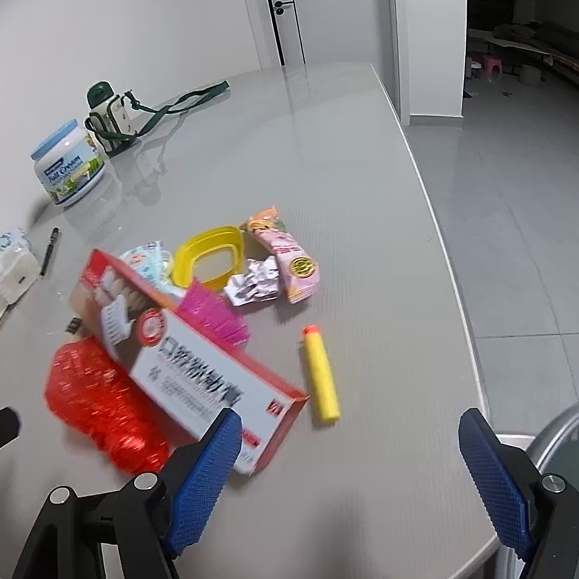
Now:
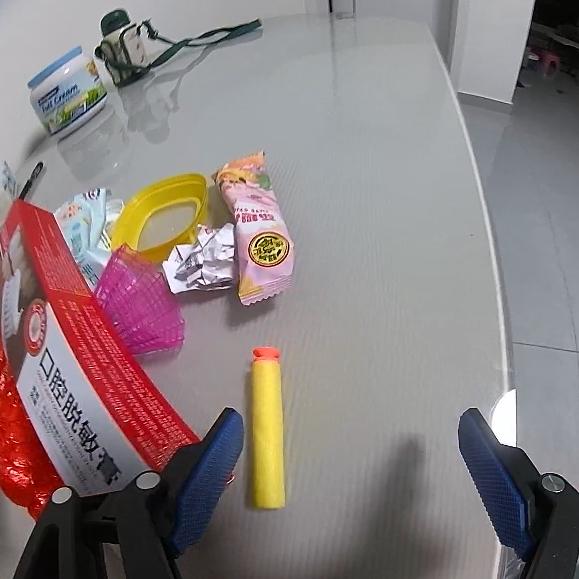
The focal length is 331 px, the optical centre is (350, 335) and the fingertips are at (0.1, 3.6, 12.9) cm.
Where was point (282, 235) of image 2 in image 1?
[309, 258]
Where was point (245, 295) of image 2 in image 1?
[293, 296]
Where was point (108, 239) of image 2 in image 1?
[167, 279]
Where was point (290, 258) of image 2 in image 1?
[317, 271]
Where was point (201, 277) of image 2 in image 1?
[257, 292]
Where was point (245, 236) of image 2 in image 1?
[285, 261]
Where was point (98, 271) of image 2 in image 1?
[176, 297]
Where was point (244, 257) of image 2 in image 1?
[287, 274]
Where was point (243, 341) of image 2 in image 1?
[291, 330]
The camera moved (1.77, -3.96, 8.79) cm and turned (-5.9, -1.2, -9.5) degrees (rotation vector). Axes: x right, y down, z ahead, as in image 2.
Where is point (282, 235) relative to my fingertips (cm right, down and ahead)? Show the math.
Same point in image 1: (309, 258)
Lens distortion: small
Corrected for the turn = (309, 258) rotated by (5.9, 1.2, 9.5) degrees = (331, 216)
Parallax in x = 331 - 282 = 49 px
Pixels from centre = 331 - 350 = -19 px
Depth = (focal length · move right - pixels from centre · move ahead) / parallax = (331 · 1.77 - (-19) · 8.79) / 49 = (585.87 - (-167.01)) / 49 = 752.88 / 49 = 15.4 cm
Right of the camera ≈ -3.3 cm
Down from the camera ≈ -4.9 cm
From the fingertips = (right, down, depth) - fingertips = (-3.3, -4.9, 15.4) - (0.1, 3.6, 12.9) = (-3.4, -8.5, 2.5) cm
Between the fingers? no
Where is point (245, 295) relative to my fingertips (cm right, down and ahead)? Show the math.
Same point in image 1: (293, 296)
Lens distortion: small
Corrected for the turn = (293, 296) rotated by (5.9, 1.2, 9.5) degrees = (309, 253)
Parallax in x = 309 - 245 = 64 px
Pixels from centre = 309 - 350 = -41 px
Depth = (focal length · move right - pixels from centre · move ahead) / parallax = (331 · 1.77 - (-41) · 8.79) / 64 = (585.87 - (-360.39)) / 64 = 946.26 / 64 = 14.8 cm
Right of the camera ≈ -4.9 cm
Down from the camera ≈ -1.9 cm
From the fingertips = (right, down, depth) - fingertips = (-4.9, -1.9, 14.8) - (0.1, 3.6, 12.9) = (-5.0, -5.5, 1.9) cm
Between the fingers? no
